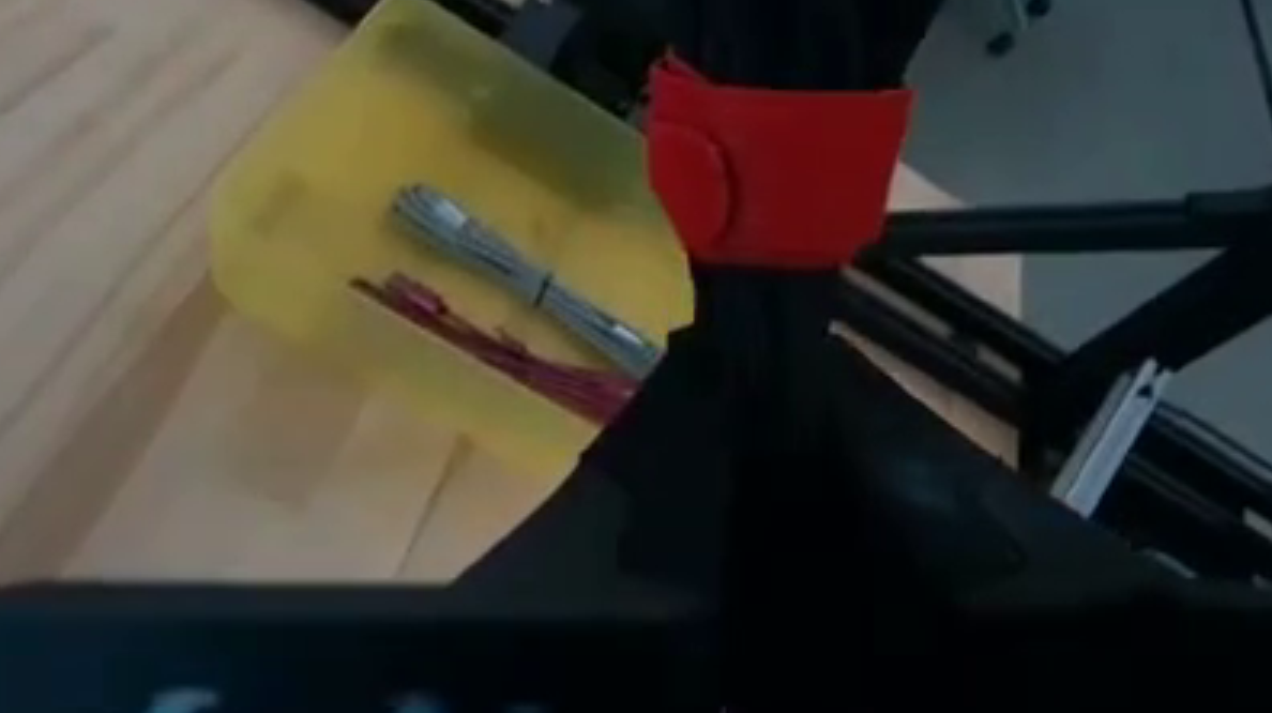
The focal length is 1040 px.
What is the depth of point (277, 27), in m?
0.585
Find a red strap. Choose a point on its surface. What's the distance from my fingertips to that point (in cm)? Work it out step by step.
Where the fingertips would meet: pixel (771, 397), depth ≈ 11.0 cm
Red strap: pixel (778, 165), depth ≈ 8.7 cm
Ahead = object depth - fingertip depth = 8.7 - 11.0 = -2.3 cm
Right of the fingertips ≈ -0.1 cm
Down from the fingertips ≈ -2.3 cm
Distance = √(ahead² + right² + down²) = √((-2.3)² + (-0.1)² + (-2.3)²) = 3.3 cm
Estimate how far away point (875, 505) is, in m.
0.074
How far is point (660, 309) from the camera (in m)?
0.602
